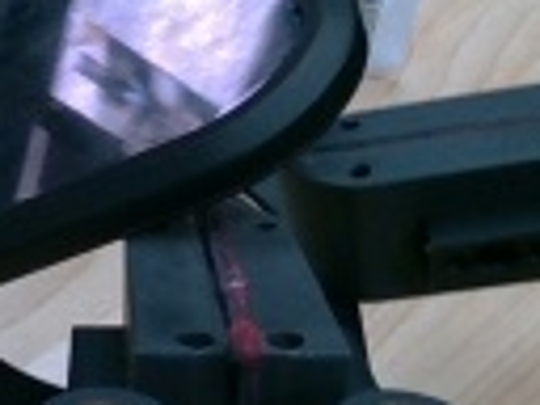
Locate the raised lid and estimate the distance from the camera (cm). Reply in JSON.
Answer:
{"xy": [99, 78], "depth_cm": 11.4}

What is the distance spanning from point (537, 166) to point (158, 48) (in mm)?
51

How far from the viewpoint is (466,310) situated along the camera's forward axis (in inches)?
10.81

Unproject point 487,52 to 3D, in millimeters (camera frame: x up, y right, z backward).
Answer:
(63, 89, -412)

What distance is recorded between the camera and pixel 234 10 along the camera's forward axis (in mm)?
117

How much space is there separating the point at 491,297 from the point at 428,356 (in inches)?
1.42

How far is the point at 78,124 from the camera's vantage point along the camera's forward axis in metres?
0.110

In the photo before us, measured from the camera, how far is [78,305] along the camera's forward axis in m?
0.238

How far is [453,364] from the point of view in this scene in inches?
10.08

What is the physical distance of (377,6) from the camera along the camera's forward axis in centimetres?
34.4

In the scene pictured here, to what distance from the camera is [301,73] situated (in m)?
0.108

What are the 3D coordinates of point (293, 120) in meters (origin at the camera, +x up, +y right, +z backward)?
(0.009, 0.002, -0.107)

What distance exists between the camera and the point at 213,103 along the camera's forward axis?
107mm

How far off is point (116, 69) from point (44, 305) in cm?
13.4

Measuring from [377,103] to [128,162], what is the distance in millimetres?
263
